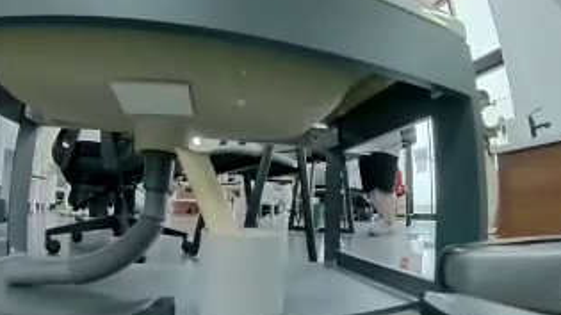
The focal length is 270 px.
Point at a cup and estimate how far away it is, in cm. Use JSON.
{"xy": [241, 264], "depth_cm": 22.9}
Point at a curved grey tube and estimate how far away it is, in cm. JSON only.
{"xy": [75, 271], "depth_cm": 26.1}
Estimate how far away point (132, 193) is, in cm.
121.2
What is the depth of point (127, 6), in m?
0.164
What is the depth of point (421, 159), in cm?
520.4
